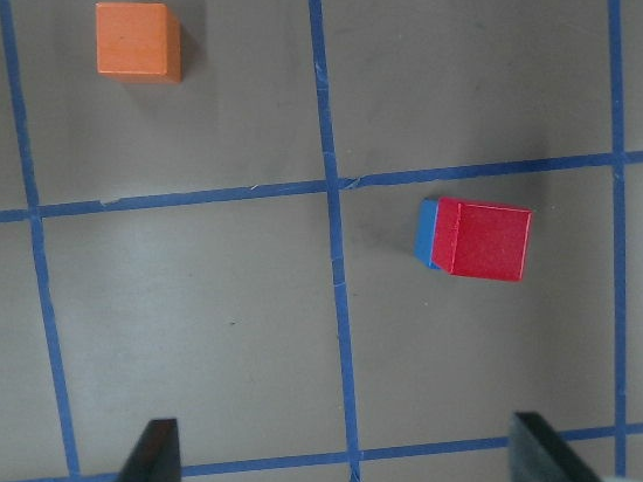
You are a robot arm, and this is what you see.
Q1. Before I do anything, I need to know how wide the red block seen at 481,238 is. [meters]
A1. 0.060

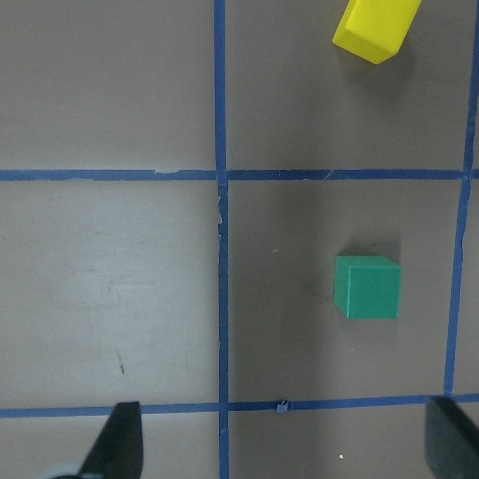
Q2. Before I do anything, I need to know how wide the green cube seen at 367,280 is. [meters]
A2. 0.060

